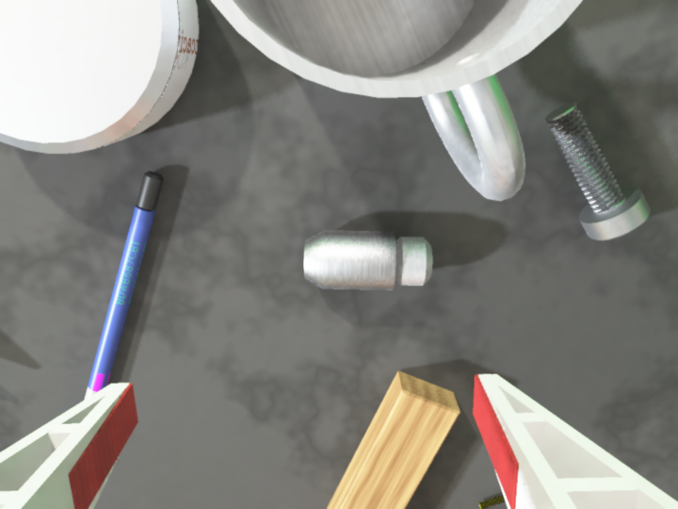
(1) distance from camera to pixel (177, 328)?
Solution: 0.241 meters
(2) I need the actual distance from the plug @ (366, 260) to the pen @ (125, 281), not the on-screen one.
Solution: 0.095 meters
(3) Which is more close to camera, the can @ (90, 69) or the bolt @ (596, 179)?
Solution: the can
